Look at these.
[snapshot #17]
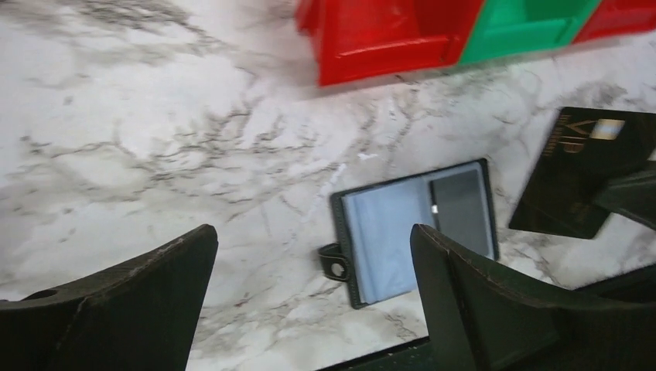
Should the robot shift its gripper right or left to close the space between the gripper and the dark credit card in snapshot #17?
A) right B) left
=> A
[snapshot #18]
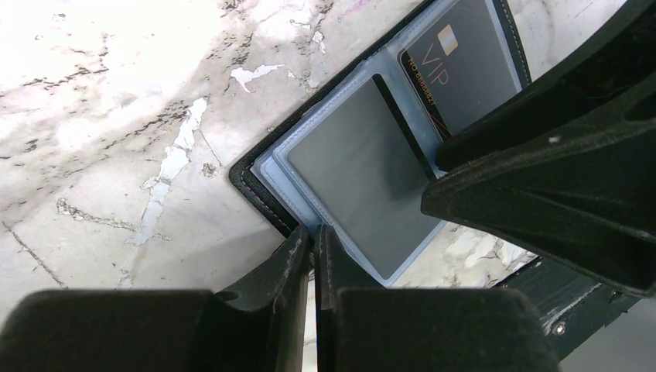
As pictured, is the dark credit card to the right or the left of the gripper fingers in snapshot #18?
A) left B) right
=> B
